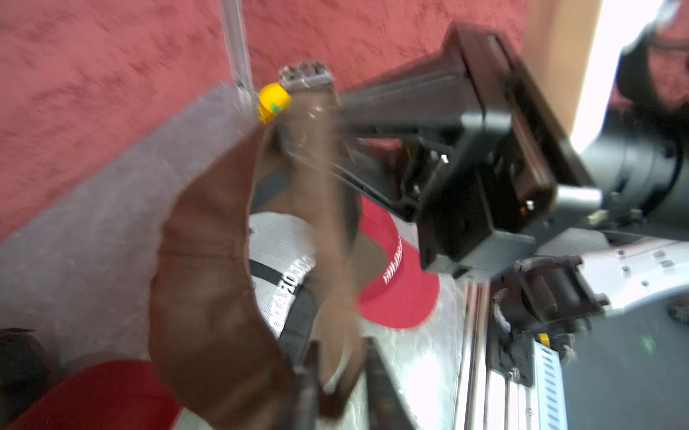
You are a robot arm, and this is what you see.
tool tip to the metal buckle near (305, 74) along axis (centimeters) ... 4.3
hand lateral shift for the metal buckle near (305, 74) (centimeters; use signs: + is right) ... -1.4
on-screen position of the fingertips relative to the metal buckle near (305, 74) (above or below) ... below
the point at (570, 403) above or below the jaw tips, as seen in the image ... below
